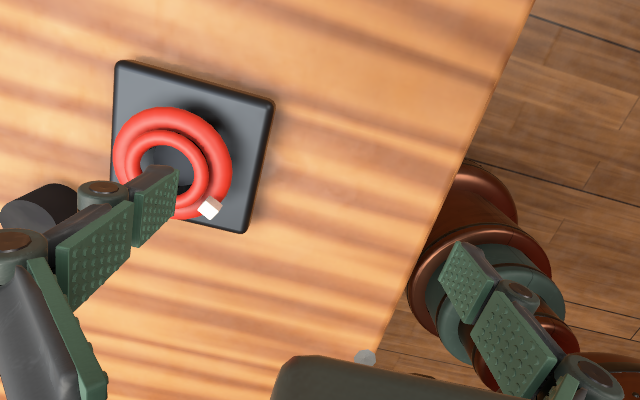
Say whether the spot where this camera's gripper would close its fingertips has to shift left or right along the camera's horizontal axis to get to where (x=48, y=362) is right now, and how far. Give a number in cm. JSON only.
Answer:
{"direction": "left", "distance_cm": 5.1}

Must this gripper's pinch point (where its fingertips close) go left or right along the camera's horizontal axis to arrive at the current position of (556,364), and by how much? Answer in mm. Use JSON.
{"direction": "right", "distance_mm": 79}

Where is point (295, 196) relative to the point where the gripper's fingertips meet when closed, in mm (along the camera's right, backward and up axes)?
(-25, -194, 17)

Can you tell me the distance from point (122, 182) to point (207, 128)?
0.089 meters

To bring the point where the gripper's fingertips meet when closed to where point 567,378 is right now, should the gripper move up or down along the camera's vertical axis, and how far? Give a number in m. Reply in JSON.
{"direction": "down", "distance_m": 0.038}

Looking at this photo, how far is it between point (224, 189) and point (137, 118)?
87 millimetres

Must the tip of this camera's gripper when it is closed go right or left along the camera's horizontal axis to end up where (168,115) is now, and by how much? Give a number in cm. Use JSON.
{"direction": "left", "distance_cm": 11.7}

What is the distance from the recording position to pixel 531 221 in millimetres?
1362

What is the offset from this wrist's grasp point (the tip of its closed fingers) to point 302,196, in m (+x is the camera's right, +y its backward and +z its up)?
(-0.017, -0.194, 0.017)

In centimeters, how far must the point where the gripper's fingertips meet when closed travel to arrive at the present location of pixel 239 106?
17.6

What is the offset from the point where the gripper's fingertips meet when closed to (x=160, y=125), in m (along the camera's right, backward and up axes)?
(-0.125, -0.100, 0.073)

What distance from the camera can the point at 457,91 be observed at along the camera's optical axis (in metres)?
0.325

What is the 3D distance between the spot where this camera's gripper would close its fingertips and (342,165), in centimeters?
18.9

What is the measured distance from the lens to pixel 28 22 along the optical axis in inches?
11.84

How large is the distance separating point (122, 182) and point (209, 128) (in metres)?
0.089

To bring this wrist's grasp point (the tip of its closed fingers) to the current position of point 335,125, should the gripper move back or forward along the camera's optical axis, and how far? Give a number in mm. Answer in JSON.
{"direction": "forward", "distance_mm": 165}

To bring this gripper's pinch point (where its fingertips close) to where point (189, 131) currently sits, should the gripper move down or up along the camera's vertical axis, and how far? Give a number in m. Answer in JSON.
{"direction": "up", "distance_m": 0.068}

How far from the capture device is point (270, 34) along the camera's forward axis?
12.01 inches

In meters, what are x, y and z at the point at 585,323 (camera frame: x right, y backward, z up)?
(1.207, -1.565, -0.562)

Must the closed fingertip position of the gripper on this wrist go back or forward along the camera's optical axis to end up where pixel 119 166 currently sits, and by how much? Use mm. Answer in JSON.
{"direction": "forward", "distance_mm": 113}
